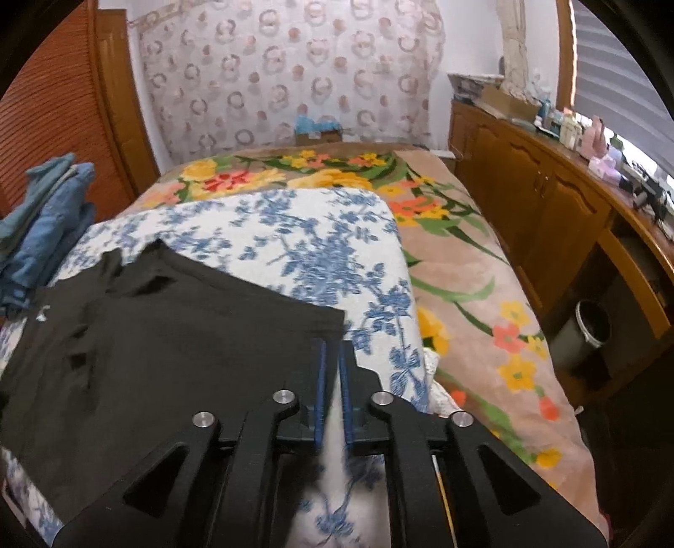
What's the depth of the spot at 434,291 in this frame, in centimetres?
Close to 52.3 cm.

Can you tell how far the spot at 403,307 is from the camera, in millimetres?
172 mm from the camera.

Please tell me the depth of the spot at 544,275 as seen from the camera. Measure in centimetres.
The spot at 544,275 sits about 84.0 cm away.

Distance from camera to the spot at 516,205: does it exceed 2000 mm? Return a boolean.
False

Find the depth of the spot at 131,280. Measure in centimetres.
Around 20.1 cm.

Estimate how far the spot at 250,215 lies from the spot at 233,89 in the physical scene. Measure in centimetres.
Around 188.5 cm.

